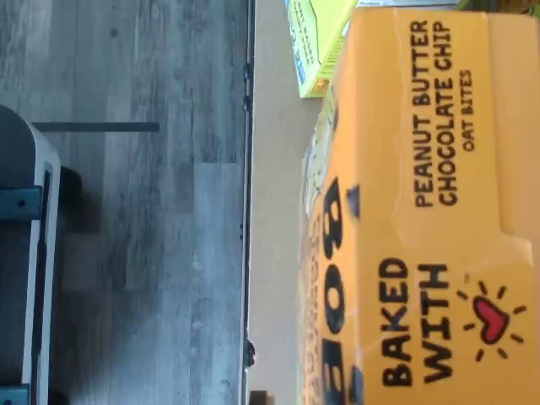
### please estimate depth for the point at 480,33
I'd say 5.0 inches.

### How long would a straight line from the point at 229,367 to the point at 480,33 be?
About 35.7 inches.

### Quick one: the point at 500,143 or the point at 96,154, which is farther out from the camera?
The farther one is the point at 96,154.

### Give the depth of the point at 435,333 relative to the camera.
The point at 435,333 sits about 4.5 inches away.

